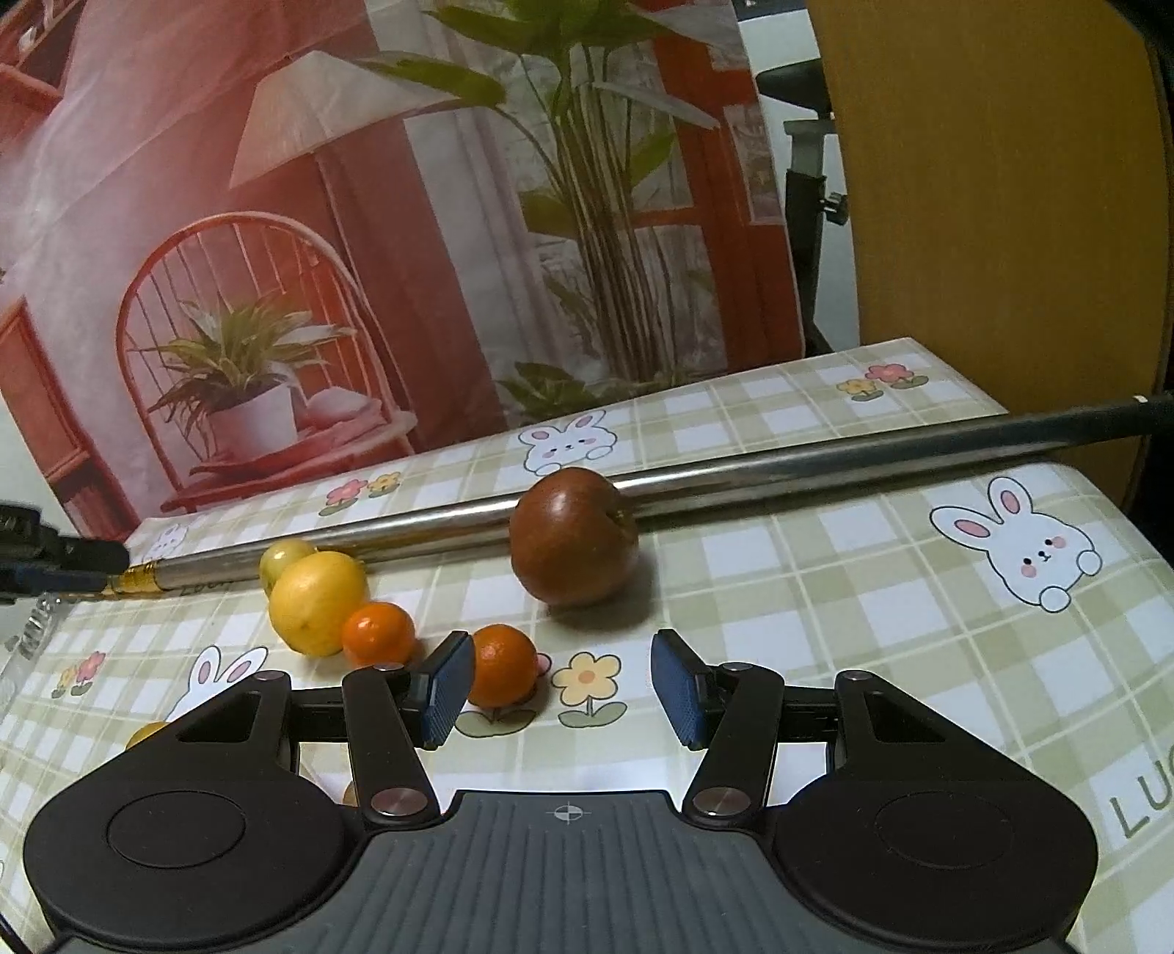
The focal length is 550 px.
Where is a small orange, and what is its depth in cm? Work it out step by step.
Location: (507, 657)
Endpoints: (501, 706), (507, 625)
Size in pixels = sqrt((507 - 501)^2 + (706 - 625)^2) = 81 px
Actual size: about 3.5 cm
Depth = focal length * actual size / size in pixels = 550 * 3.5 / 81 = 23.8 cm
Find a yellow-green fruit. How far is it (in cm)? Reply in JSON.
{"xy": [283, 555], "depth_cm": 30.7}
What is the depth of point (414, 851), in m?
0.049
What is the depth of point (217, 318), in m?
0.563
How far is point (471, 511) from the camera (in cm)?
31.7
